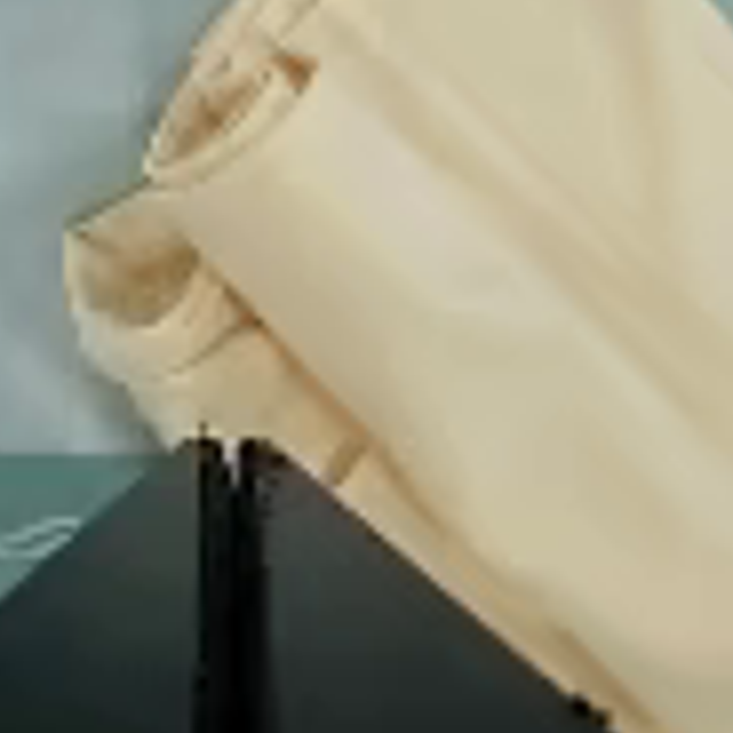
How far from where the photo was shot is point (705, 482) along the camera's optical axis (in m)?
0.456

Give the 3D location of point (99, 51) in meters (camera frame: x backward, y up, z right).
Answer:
(-0.428, 0.071, -0.060)

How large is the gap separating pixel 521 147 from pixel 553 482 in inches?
3.03

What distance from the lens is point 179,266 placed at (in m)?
0.422

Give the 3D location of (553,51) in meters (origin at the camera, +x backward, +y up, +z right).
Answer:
(-0.452, 0.074, 0.044)

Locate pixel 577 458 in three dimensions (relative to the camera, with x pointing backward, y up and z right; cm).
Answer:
(-44.1, -2.1, 4.8)

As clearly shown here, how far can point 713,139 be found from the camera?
1.537ft

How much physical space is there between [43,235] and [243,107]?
5.2cm

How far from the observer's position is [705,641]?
1.481 feet

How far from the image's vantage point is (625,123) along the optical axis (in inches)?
18.04

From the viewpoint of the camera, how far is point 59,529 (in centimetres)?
41.0

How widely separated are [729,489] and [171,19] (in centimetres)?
17.1

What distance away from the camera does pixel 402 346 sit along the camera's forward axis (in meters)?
0.421

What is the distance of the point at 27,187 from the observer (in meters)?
0.416

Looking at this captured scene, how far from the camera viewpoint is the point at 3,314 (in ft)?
1.344

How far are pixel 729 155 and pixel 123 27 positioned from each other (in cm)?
15.1

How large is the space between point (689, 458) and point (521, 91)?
94 mm
